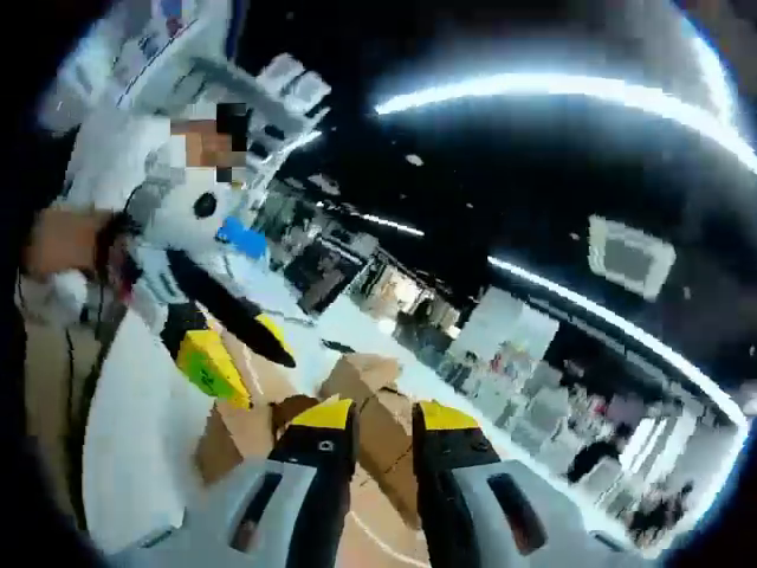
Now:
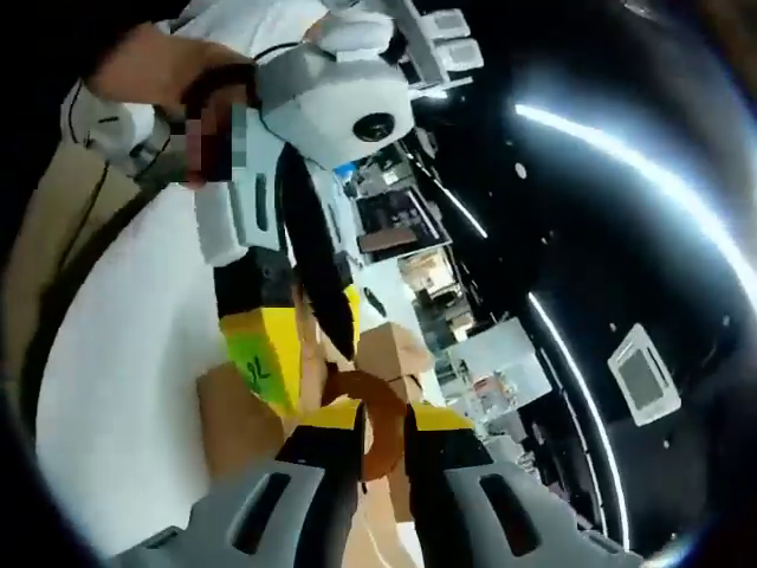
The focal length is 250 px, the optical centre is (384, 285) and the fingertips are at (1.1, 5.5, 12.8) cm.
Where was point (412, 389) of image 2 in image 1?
[392, 401]
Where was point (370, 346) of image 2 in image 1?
[338, 381]
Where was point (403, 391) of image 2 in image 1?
[381, 406]
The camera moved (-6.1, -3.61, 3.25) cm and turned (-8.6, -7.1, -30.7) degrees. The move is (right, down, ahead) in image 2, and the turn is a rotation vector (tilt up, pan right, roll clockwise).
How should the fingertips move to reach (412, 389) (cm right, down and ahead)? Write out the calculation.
Same point in image 1: (392, 401)
Lens distortion: too large to triangulate
Estimated depth: about 32.5 cm
Right of the camera: about 3.9 cm
Down from the camera: about 14.5 cm
From the fingertips = (right, down, depth) - fingertips = (3.9, 14.5, 32.5) - (1.1, 5.5, 12.8) = (2.8, 9.0, 19.7) cm
If I closed now, would that point be between the fingertips? no
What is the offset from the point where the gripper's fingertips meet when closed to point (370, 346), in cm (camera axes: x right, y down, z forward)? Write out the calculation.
Same point in image 1: (338, 381)
Lens distortion: too large to triangulate
Estimated depth: about 37.3 cm
Right of the camera = (x - centre x) * depth / focal length = (370 - 384) * 37.3 / 250 = -2.1 cm
Down from the camera = (y - centre y) * depth / focal length = (346 - 285) * 37.3 / 250 = 9.1 cm
From the fingertips = (right, down, depth) - fingertips = (-2.1, 9.1, 37.3) - (1.1, 5.5, 12.8) = (-3.2, 3.6, 24.5) cm
If I closed now, would that point be between the fingertips? no
